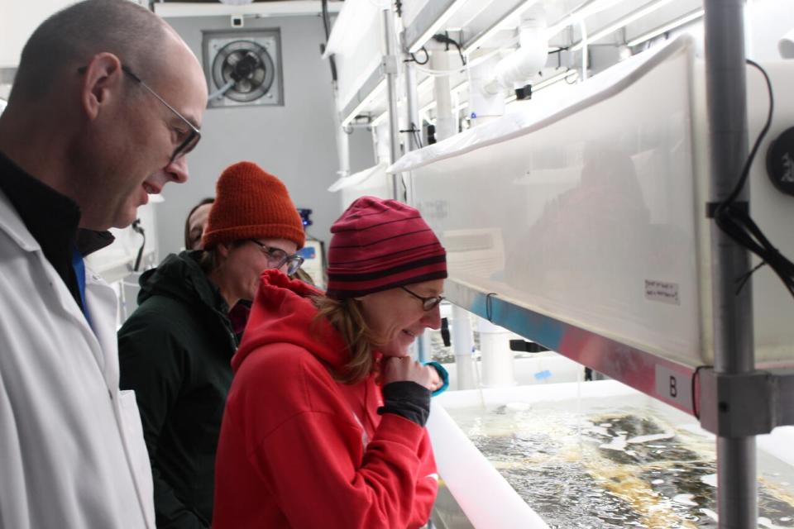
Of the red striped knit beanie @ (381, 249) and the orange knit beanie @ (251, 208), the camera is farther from the orange knit beanie.
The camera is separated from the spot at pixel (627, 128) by 1.7 metres.
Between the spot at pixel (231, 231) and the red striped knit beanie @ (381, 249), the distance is 0.5 metres.
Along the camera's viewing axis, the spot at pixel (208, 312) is 2.3 metres out.
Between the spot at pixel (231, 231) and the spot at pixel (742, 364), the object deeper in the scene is the spot at pixel (231, 231).
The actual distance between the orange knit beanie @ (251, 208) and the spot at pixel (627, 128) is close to 1.0 metres.
